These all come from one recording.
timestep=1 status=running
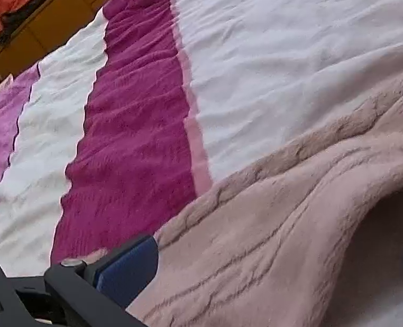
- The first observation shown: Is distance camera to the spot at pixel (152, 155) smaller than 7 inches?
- nope
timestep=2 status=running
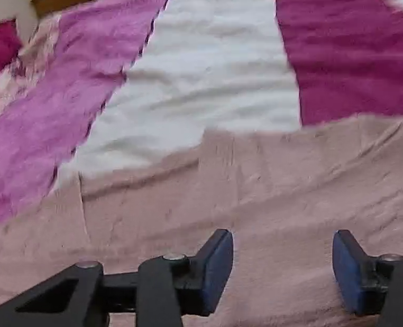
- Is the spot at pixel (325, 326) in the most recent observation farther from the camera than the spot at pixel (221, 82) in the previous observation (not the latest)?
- nope
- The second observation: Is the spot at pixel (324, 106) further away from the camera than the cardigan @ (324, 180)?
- yep
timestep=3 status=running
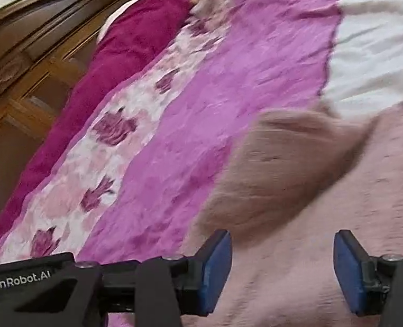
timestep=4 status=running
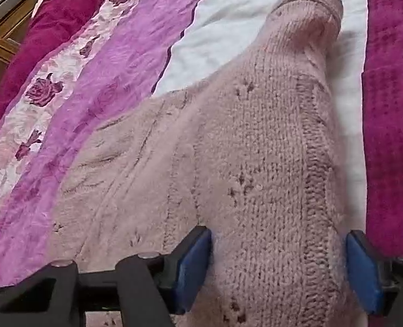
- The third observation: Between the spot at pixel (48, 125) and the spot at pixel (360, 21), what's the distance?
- approx. 43.0 inches
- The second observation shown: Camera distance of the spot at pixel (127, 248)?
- approx. 11.0 inches
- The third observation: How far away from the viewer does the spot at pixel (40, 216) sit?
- approx. 31.1 inches
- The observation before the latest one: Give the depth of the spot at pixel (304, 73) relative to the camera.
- approx. 20.9 inches
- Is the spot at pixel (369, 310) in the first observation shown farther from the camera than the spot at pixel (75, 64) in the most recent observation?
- nope
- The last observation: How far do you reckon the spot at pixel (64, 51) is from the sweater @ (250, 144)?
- approx. 45.4 inches
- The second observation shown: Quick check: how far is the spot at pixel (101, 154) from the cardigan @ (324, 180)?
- approx. 11.1 inches
